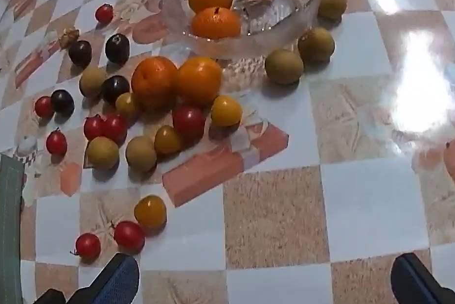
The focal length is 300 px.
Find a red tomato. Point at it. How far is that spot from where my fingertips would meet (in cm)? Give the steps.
Where the fingertips would meet: at (266, 253), depth ≈ 12.9 cm
Red tomato: at (188, 117), depth ≈ 20.1 cm
Forward = object depth − fingertip depth = 20.1 − 12.9 = 7.2 cm
Right of the fingertips ≈ -5.3 cm
Down from the fingertips ≈ -7.3 cm
Straight-line distance = √(forward² + right² + down²) = √(7.2² + (-5.3)² + (-7.3)²) = 11.5 cm
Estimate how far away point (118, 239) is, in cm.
19.0
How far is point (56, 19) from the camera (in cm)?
30.5
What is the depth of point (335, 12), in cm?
21.1
